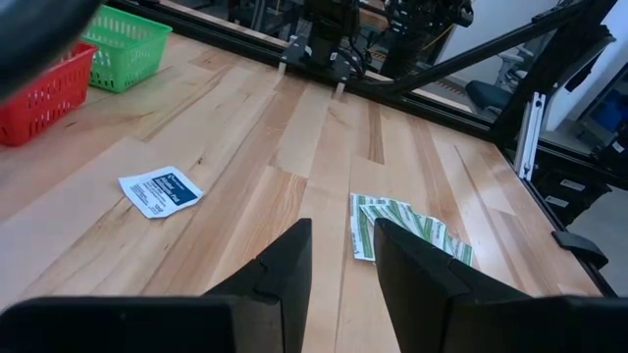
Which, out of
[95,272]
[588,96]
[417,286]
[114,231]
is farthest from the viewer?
[588,96]

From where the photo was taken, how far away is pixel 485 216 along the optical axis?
370 millimetres

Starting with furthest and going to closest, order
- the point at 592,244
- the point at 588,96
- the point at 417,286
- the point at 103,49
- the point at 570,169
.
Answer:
the point at 588,96 > the point at 570,169 > the point at 592,244 > the point at 103,49 > the point at 417,286

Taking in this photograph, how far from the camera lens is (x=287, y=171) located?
1.068 feet

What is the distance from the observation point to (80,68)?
0.28 meters

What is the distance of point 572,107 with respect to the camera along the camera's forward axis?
10.780 feet

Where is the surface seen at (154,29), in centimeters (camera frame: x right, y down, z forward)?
(-20.3, -18.8, 39.6)

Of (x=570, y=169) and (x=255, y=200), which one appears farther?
(x=570, y=169)

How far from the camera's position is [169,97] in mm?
373

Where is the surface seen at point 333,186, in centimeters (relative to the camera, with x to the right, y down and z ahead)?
(1.7, 0.7, 32.6)

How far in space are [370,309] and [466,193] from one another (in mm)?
245

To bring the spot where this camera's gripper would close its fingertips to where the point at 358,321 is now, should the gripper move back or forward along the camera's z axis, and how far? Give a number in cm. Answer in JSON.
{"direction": "forward", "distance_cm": 10.3}

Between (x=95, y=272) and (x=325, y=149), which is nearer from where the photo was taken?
(x=95, y=272)

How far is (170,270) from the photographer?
20.2 centimetres

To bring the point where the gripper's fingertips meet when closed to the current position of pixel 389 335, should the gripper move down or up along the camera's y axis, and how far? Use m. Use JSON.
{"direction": "down", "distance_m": 0.085}

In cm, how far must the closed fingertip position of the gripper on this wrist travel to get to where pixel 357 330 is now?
12.7

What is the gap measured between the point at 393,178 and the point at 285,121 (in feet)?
0.51

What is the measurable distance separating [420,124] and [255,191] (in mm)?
369

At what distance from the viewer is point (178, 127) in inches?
12.94

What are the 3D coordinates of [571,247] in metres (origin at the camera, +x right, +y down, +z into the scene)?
(0.293, 0.078, 0.360)

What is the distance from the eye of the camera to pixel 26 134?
24.3 cm

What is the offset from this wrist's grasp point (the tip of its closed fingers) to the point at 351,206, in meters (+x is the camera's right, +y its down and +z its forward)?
(0.024, 0.007, 0.199)

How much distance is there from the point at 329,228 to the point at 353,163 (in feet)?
0.41

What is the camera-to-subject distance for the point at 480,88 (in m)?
2.43

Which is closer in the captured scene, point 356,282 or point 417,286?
point 417,286

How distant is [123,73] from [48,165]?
0.456 feet
